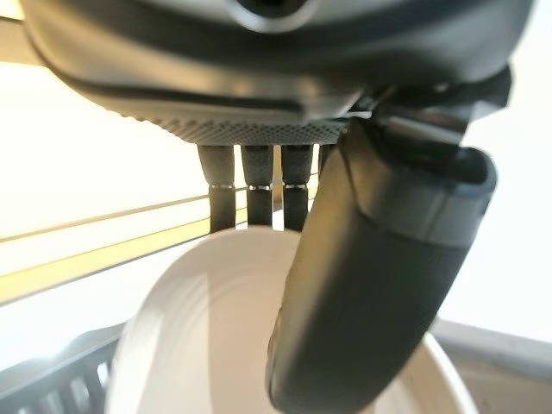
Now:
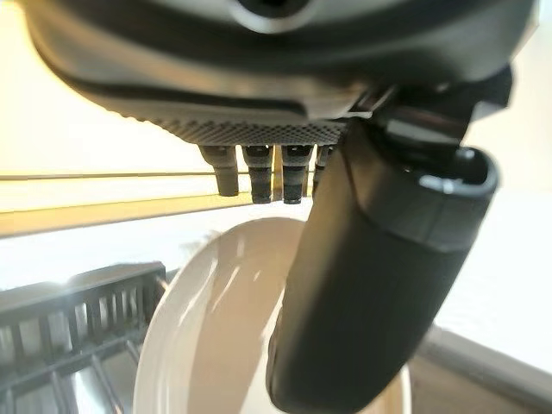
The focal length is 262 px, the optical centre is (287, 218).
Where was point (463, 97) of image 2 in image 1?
on the gripper
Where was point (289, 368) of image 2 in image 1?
on the gripper
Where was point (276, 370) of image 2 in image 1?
on the gripper
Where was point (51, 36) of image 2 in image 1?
on the gripper
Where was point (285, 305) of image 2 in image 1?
on the gripper
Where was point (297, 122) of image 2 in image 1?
on the gripper
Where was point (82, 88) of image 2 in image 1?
on the gripper
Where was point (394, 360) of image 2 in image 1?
on the gripper
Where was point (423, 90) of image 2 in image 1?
on the gripper
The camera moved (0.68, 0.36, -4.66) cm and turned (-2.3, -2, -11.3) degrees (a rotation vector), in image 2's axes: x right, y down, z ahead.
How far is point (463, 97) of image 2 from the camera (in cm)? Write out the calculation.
Same point in image 1: it moves with the camera, so can't triangulate
Depth ≈ 5.0 cm
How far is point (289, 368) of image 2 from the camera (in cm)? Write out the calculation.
Same point in image 1: it moves with the camera, so can't triangulate
Depth ≈ 7.5 cm
